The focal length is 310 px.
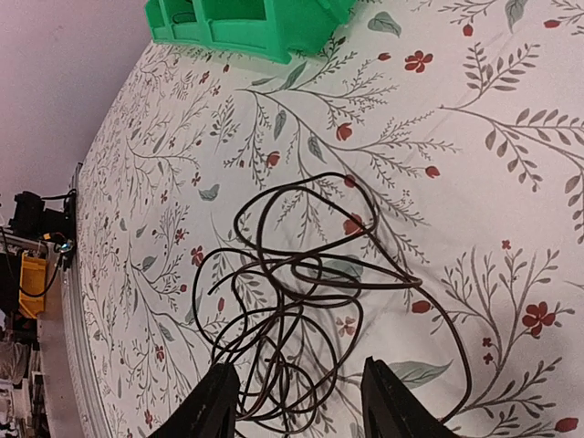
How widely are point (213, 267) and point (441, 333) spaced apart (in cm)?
15.4

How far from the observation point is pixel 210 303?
20.5 cm

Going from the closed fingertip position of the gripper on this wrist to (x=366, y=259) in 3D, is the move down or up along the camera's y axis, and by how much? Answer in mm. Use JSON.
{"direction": "up", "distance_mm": 32}

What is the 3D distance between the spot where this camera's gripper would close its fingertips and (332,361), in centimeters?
5.3

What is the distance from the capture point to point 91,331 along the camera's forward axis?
0.353 meters

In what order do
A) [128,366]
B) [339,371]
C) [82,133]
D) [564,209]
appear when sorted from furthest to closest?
[82,133] > [128,366] > [339,371] > [564,209]

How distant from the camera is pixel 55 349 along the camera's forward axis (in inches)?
19.55

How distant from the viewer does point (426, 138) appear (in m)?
0.139

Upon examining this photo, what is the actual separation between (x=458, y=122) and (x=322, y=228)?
0.089 m

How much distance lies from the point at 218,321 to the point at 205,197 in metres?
0.097

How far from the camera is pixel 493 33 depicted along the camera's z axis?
124 millimetres

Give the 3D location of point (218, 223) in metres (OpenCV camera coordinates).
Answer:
(-0.054, 0.004, 0.221)

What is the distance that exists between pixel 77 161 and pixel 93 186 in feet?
0.943

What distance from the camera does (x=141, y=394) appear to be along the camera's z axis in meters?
0.239

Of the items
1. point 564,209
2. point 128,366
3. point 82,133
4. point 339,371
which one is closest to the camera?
point 564,209

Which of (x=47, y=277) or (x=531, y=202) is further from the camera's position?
(x=47, y=277)

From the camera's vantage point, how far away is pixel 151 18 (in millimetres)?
376

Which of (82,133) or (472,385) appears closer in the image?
(472,385)

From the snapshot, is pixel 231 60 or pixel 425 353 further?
pixel 231 60

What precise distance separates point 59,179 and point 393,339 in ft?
2.913

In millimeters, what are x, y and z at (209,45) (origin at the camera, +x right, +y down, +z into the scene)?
(-76, -156, 246)

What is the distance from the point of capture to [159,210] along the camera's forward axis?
0.288 metres

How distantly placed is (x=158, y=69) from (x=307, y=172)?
39.7cm

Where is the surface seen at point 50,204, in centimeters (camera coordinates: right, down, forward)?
(-66.8, -3.3, 67.6)

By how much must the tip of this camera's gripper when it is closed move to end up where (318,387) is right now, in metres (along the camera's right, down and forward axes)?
(0.011, 0.034, 0.047)

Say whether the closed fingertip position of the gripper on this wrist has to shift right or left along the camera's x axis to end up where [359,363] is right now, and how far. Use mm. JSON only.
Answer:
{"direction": "right", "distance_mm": 30}

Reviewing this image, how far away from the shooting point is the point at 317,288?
0.156 m
